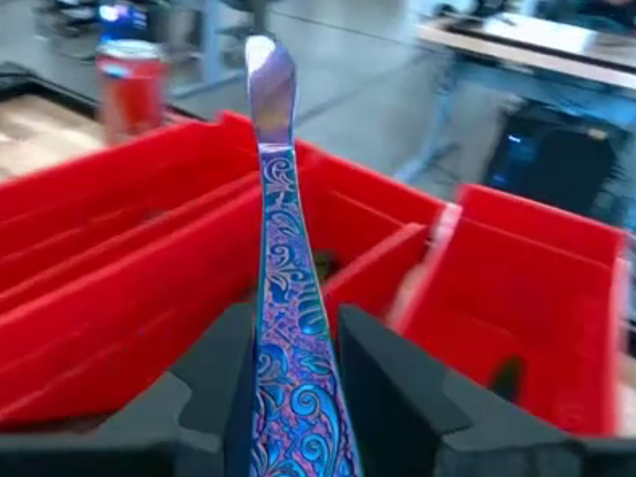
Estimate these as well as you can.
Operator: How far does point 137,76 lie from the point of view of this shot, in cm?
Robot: ~45.9 centimeters.
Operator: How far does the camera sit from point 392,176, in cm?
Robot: ~279.3 centimeters.
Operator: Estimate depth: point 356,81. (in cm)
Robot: ~395.5 centimeters.
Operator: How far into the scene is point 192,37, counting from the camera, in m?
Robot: ~3.797 meters.
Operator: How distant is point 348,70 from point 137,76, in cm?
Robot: ~388.6 centimeters.
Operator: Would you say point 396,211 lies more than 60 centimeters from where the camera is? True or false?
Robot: False.
